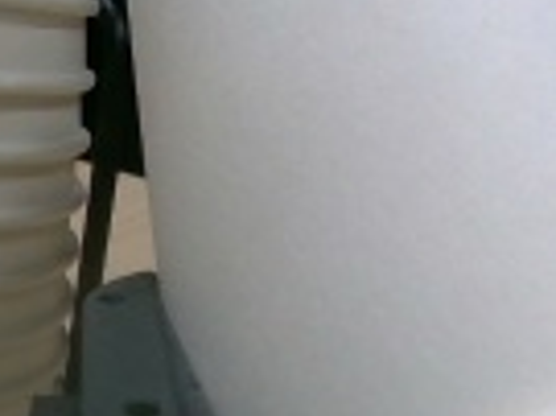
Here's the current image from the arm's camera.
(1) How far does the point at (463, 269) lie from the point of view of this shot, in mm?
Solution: 72
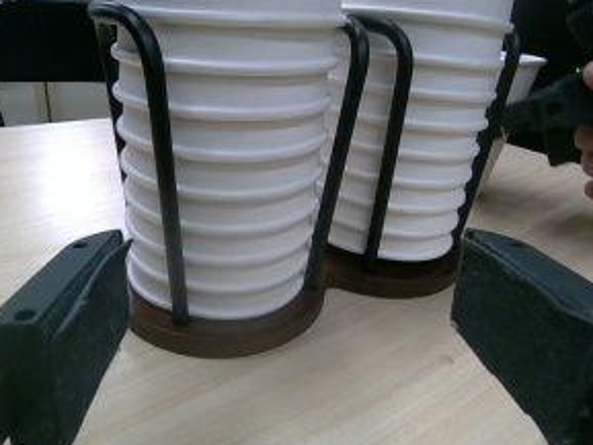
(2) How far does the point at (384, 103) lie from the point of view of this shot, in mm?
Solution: 205
